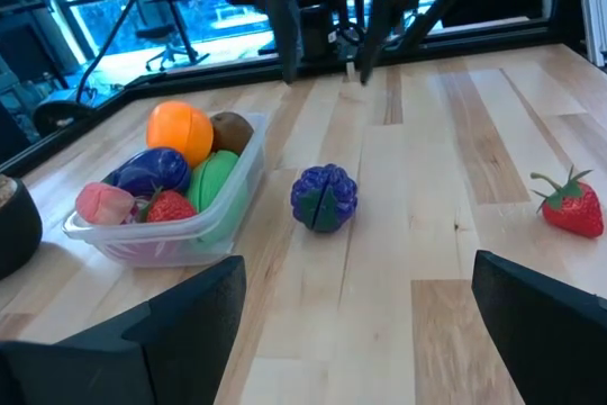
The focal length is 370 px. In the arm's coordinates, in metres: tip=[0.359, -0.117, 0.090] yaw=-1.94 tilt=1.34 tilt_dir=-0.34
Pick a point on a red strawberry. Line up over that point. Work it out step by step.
Red strawberry: at (569, 205)
Where the gripper would land: below the picture
Offset right in the picture ≈ 0.135 m
Offset up in the picture ≈ 0.108 m
Picture right, in the arm's axes = (cos(yaw), sin(yaw)) = (cos(-1.94), sin(-1.94)) = (-0.361, -0.933)
Picture up, in the arm's axes = (-sin(yaw), cos(yaw)) = (0.933, -0.361)
Move = offset right × picture right + offset up × picture up = 0.135 × (-0.361, -0.933) + 0.108 × (0.933, -0.361) = (0.052, -0.165) m
Target = tip + move = (0.359, -0.117) + (0.052, -0.165) = (0.411, -0.282) m
Distance to move = √(0.052² + (-0.165)²) = 0.173 m
Lined up before moving (within 0.02 m)? 0.173 ≥ 0.02, so no
